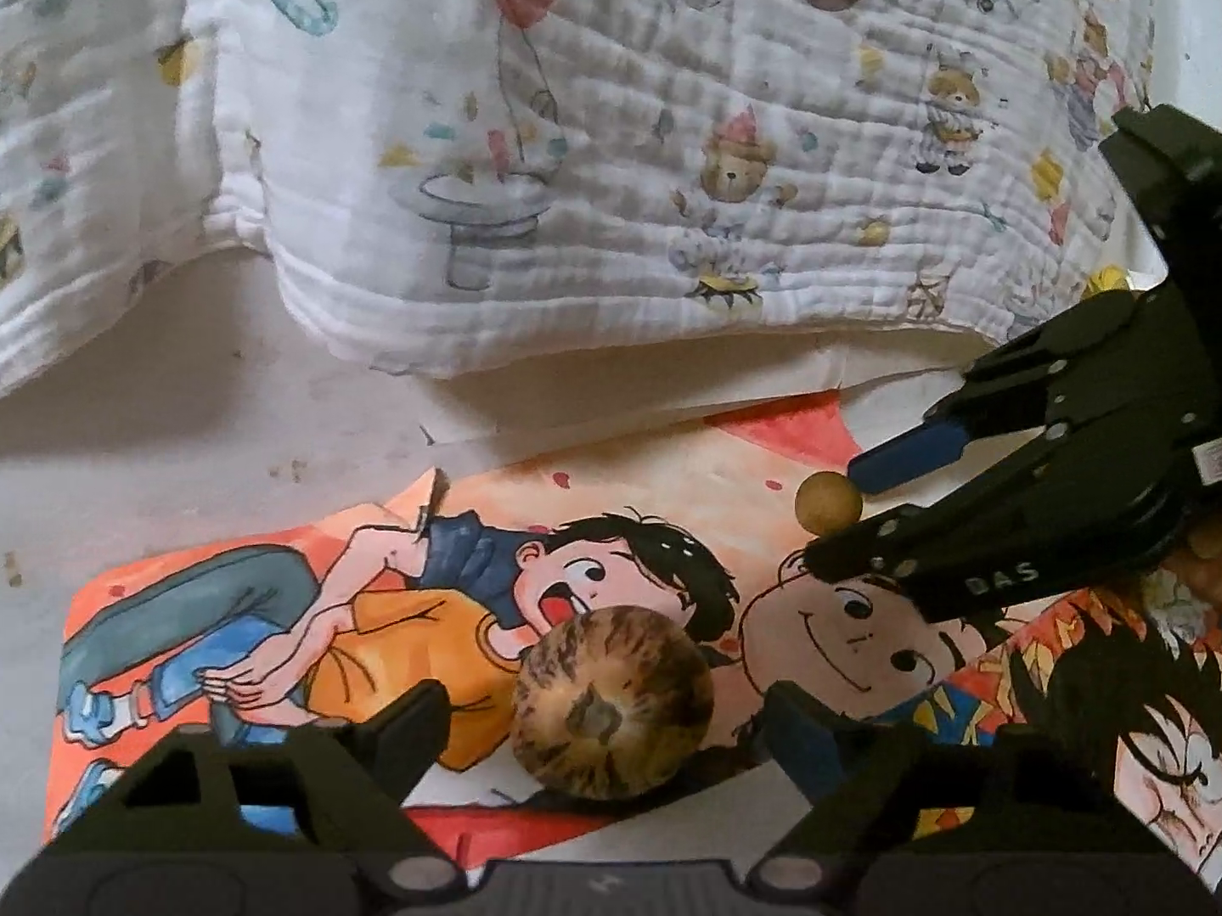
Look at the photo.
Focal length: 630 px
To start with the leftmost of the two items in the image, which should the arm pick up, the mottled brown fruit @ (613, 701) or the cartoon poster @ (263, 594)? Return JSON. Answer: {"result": "the cartoon poster"}
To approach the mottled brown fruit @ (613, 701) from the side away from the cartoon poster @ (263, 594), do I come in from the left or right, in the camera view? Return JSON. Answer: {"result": "right"}
